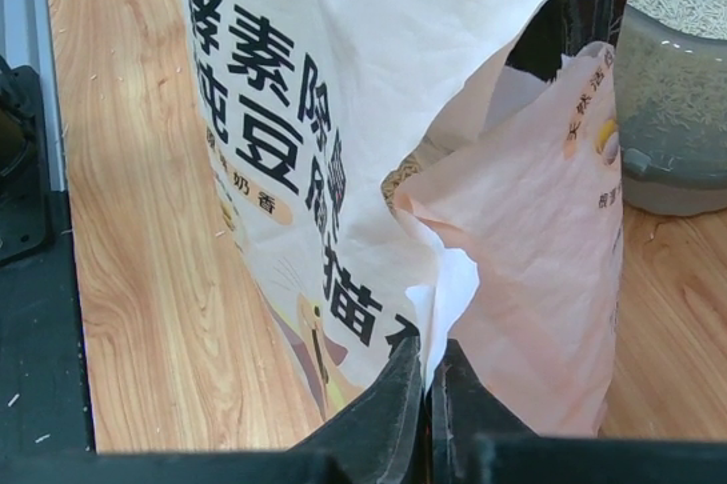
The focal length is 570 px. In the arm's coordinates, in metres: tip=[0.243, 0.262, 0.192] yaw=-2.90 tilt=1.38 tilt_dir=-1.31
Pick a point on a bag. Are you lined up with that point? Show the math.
Bag: at (339, 55)
Spot straight below the gripper: (448, 480)
Error right in the image ≈ -0.007 m
Error up in the image ≈ 0.046 m
Image right, in the arm's axes = (cos(yaw), sin(yaw)) = (cos(-2.90), sin(-2.90)) = (-0.971, -0.239)
Image up, in the arm's axes = (-sin(yaw), cos(yaw)) = (0.239, -0.971)
Move = error right × image right + error up × image up = -0.007 × (-0.971, -0.239) + 0.046 × (0.239, -0.971) = (0.018, -0.043) m
New position = tip + move = (0.243, 0.262) + (0.018, -0.043) = (0.261, 0.219) m
Length of the move = √(0.018² + (-0.043)²) = 0.047 m
Lined up (within 0.02 m)? 0.047 ≥ 0.02, so no
